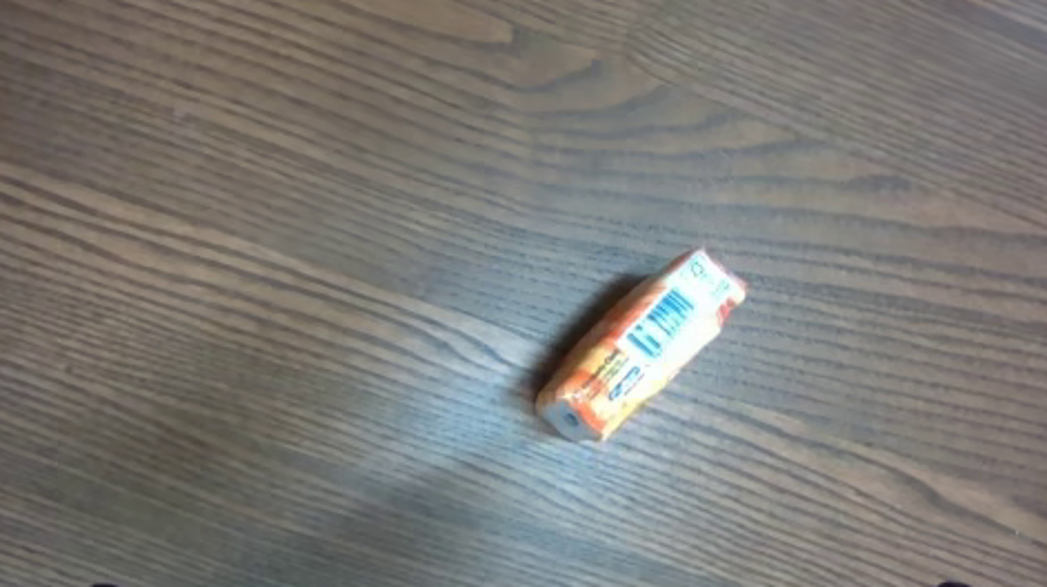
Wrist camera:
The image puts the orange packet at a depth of 0.247 m.
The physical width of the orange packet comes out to 0.031 m.
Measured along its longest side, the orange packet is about 0.080 m.
